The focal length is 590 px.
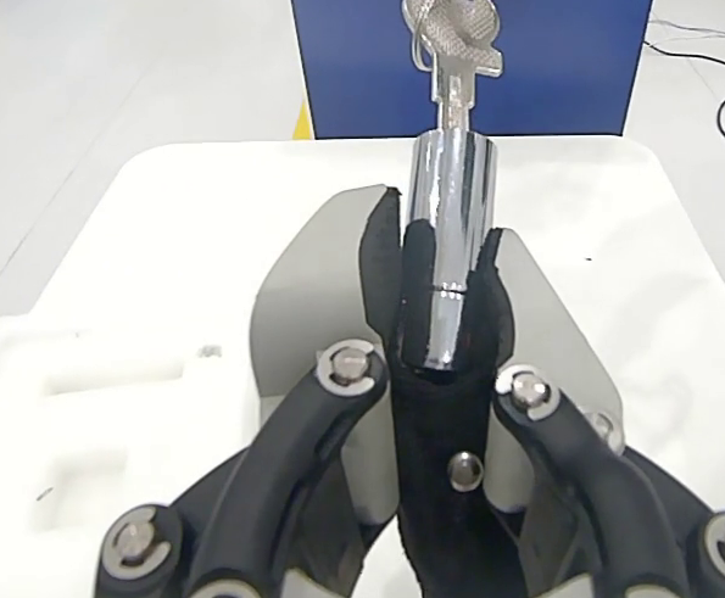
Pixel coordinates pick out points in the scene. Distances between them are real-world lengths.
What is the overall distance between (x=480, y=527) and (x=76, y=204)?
174.3 cm

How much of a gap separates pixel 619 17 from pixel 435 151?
0.61m

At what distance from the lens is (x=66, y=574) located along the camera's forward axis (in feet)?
1.13

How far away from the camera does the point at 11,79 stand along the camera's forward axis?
2195mm

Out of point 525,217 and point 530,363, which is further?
point 525,217

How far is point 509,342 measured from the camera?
0.10 m

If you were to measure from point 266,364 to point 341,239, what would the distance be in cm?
2.6

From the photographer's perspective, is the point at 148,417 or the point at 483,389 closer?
the point at 483,389

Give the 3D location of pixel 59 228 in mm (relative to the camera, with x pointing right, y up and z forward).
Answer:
(-773, 183, 1572)

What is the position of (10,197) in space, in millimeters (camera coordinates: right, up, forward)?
(-964, 280, 1686)

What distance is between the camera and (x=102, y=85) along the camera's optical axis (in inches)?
82.37

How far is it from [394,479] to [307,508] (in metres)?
0.03

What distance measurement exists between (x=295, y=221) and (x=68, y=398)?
25.0 cm

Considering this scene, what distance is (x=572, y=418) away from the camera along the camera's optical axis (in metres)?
0.08

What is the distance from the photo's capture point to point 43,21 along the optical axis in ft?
8.41

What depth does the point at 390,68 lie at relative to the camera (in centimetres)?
67.8

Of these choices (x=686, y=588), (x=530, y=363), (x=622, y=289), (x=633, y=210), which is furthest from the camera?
(x=633, y=210)

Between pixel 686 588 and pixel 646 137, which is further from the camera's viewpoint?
pixel 646 137

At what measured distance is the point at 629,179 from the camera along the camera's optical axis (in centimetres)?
57.6

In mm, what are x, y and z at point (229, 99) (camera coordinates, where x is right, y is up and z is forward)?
(-444, 667, 1959)

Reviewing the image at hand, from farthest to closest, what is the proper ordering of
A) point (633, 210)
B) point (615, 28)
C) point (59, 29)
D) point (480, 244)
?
point (59, 29) → point (615, 28) → point (633, 210) → point (480, 244)

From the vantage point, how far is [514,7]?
597 millimetres

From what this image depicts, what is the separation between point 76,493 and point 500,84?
57.4 centimetres
